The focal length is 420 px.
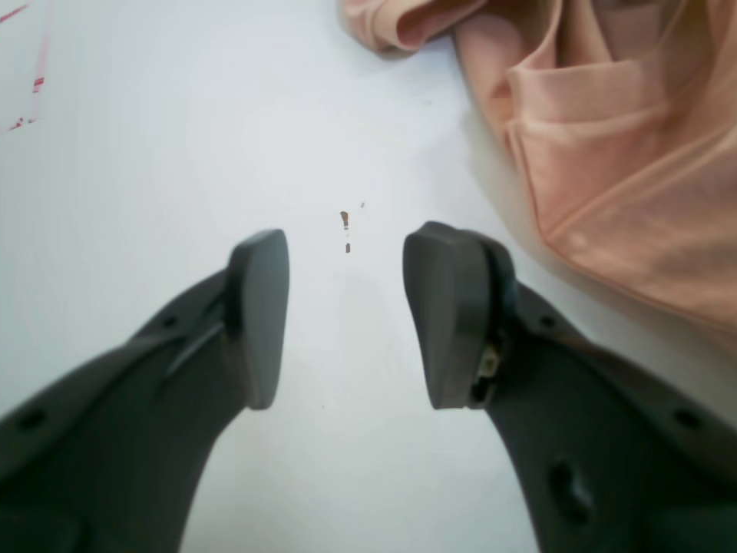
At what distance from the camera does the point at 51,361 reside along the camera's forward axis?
23.9cm

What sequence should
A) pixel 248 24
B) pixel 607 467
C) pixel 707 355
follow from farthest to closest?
pixel 248 24, pixel 707 355, pixel 607 467

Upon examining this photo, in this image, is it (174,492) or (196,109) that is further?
(196,109)

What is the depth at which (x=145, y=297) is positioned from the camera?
0.767 feet

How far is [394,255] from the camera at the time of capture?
19.8cm

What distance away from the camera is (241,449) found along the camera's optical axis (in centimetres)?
19.0

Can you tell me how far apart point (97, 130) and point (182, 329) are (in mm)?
291

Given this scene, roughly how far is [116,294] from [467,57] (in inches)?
9.22

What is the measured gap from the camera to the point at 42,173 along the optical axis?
298 mm

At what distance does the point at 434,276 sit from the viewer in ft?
0.31

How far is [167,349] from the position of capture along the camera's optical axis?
73mm

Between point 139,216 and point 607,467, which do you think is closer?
point 607,467

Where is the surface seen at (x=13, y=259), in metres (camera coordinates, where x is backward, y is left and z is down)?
(-0.279, 0.241, -0.012)

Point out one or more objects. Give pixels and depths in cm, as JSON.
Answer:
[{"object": "T-shirt", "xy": [672, 170], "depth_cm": 14.5}, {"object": "dashed rectangle", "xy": [6, 77], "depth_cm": 35.0}]

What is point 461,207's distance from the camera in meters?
0.20

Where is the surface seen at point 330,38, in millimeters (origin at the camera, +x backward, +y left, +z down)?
(-254, 23, -145)

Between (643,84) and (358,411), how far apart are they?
173mm

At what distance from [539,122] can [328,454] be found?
0.526ft
